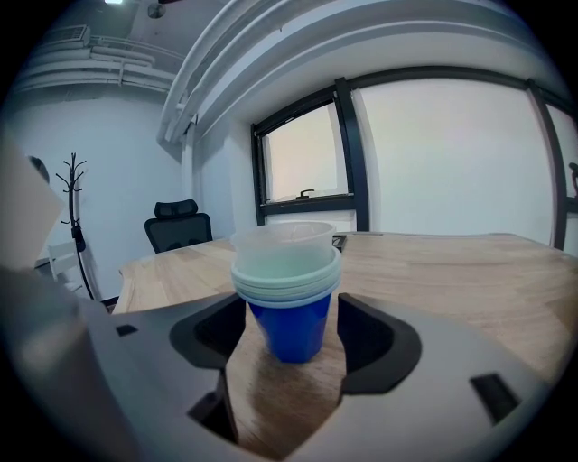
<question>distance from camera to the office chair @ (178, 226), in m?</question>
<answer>It's 0.880 meters away.</answer>
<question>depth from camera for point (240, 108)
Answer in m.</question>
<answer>I'd say 0.929 meters.</answer>
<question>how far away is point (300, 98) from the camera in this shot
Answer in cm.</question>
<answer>Approximately 88.1 centimeters.</answer>
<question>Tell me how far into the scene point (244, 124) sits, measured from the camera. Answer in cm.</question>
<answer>Approximately 113.2 centimeters.</answer>
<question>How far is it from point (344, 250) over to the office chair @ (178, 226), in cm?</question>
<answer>approx 113.6 centimeters</answer>
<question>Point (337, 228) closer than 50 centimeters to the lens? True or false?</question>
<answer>false</answer>
